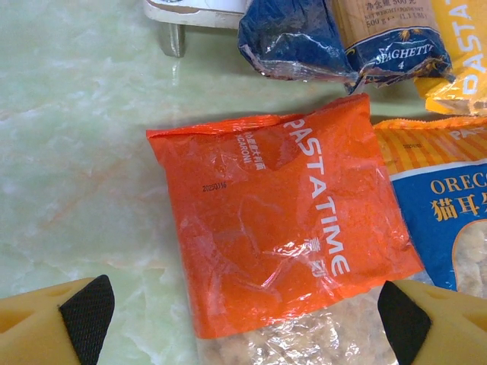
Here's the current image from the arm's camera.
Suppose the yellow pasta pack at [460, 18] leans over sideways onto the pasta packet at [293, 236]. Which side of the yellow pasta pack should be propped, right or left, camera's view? Left.
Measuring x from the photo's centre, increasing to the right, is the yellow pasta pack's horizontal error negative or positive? Positive.
